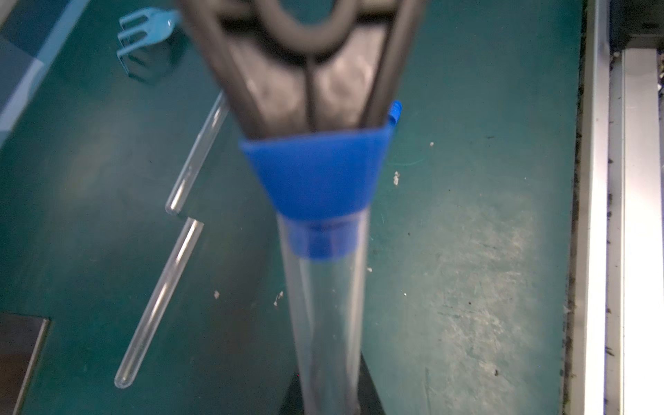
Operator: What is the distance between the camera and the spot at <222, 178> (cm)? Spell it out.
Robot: Twenty-four centimetres
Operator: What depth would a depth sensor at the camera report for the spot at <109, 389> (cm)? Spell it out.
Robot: Twenty-one centimetres
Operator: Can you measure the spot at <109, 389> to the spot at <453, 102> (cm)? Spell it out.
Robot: Thirty-nine centimetres
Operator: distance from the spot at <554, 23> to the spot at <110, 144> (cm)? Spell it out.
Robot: Forty-nine centimetres
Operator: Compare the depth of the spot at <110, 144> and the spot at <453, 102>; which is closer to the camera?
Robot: The spot at <453, 102>
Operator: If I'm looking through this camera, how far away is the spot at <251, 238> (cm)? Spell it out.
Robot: Twenty-two centimetres
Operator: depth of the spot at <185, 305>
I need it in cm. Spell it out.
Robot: Twenty-one centimetres
